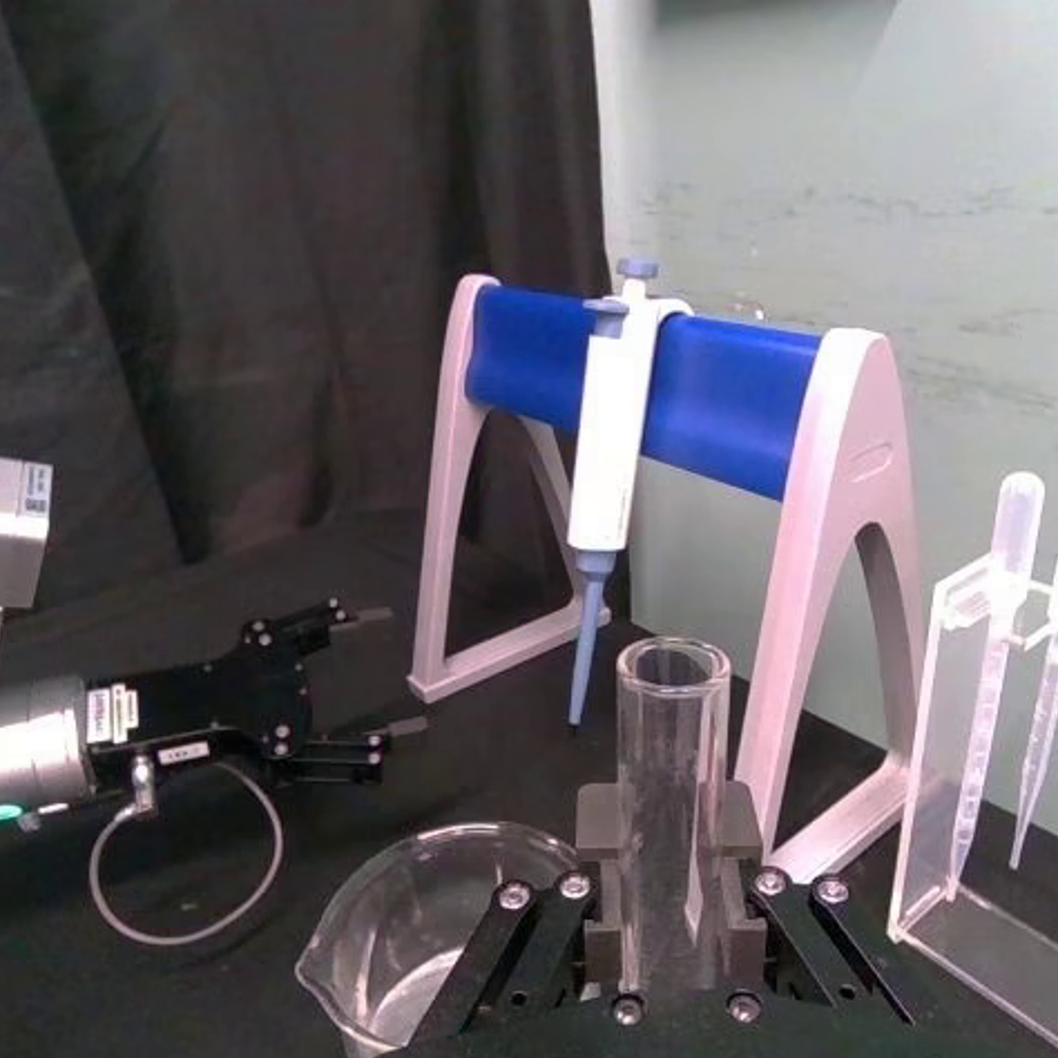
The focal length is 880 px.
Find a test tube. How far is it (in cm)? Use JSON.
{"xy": [675, 853], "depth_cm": 14.2}
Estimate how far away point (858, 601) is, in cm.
90.5
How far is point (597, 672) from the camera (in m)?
0.644
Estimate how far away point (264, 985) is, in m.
0.410
